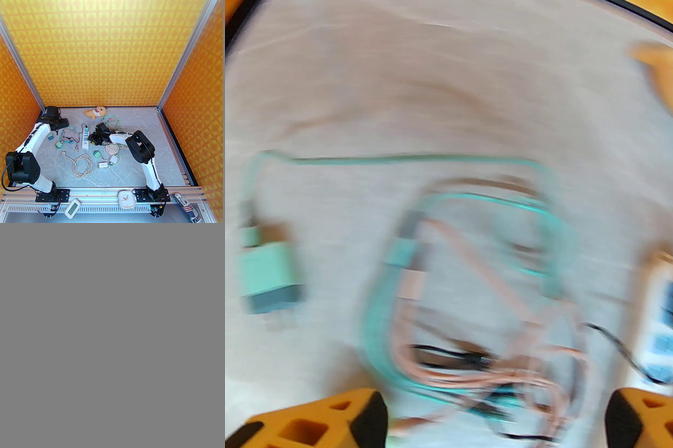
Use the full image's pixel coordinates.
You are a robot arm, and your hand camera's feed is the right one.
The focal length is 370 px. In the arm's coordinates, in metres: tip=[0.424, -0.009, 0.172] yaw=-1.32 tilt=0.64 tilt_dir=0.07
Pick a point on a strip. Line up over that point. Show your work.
Strip: at (663, 333)
Where the gripper would land: (437, 321)
Gap right in the image: about 0.169 m
Gap up in the image: about -0.017 m
Image right, in the arm's axes = (cos(yaw), sin(yaw)) = (cos(-1.32), sin(-1.32)) = (0.248, -0.969)
Image up, in the arm's axes = (-sin(yaw), cos(yaw)) = (0.969, 0.248)
Move = gap right * image right + gap up * image up = 0.169 * (0.248, -0.969) + (-0.017) * (0.969, 0.248) = (0.025, -0.168) m
Goal = tip + move = (0.424, -0.009) + (0.025, -0.168) = (0.449, -0.177) m
Length of the move = sqrt(0.025^2 + (-0.168)^2) = 0.170 m
Already lined up (within 0.02 m)? 0.170 >= 0.02, so no
